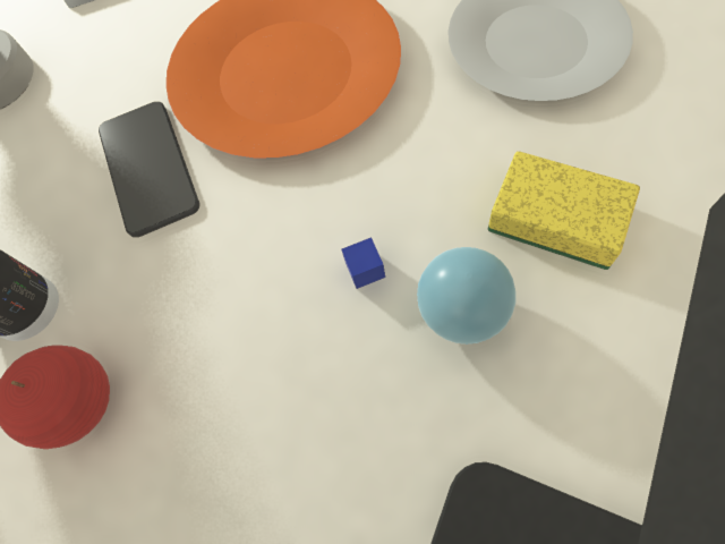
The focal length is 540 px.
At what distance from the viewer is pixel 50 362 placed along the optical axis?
38.7 centimetres

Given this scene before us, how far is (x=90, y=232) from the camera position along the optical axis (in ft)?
1.66

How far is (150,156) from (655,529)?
1.627 feet

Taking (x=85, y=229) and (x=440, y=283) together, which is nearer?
(x=440, y=283)

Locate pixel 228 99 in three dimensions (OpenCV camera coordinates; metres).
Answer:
(-0.137, -0.176, 0.551)

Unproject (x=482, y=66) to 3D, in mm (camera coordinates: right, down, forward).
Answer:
(116, -199, 524)

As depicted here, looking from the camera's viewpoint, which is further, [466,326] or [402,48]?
[402,48]

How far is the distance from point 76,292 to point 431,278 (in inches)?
12.55

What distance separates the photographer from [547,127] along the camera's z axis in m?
0.50

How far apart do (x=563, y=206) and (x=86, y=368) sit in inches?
15.11

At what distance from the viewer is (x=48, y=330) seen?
0.47 metres

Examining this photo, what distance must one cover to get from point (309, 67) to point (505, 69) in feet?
0.65

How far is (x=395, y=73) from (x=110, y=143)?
0.29 m

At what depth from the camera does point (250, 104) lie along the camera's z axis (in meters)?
0.55

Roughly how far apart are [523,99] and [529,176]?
0.10 metres

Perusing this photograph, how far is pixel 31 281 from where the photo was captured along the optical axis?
44.8 cm

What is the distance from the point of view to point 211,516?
1.293 feet

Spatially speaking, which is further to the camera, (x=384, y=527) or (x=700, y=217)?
(x=700, y=217)

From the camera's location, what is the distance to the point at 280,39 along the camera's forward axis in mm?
578

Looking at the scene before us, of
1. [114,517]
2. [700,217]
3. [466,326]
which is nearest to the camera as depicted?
[466,326]

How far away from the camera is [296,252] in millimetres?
476

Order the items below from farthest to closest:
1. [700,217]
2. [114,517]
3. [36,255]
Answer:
[36,255] > [700,217] > [114,517]

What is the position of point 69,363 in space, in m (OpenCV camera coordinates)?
(-0.212, 0.066, 0.392)
